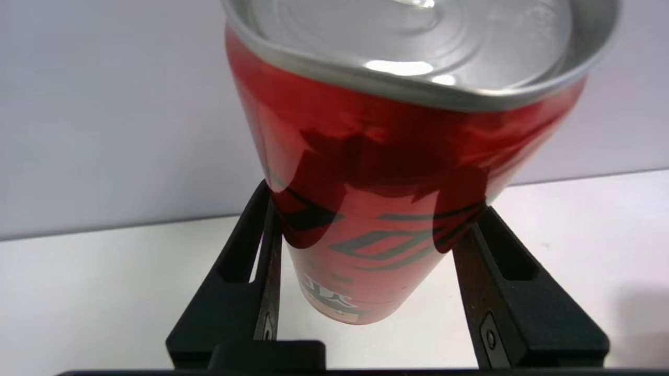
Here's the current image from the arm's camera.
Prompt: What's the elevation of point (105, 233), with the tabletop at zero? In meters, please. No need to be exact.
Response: 0.00 meters

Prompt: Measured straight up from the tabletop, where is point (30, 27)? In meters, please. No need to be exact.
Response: 0.16 meters

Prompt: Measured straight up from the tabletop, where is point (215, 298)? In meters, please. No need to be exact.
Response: 0.15 meters

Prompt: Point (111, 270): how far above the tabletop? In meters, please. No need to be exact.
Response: 0.00 meters

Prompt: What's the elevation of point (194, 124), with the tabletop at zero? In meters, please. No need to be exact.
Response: 0.10 meters

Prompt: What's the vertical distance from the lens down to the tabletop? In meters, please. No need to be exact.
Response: 0.23 meters

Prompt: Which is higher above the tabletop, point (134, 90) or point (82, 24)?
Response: Point (82, 24)

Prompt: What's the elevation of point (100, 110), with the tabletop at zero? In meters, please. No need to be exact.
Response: 0.11 meters

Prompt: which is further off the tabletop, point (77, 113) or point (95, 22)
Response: Point (95, 22)

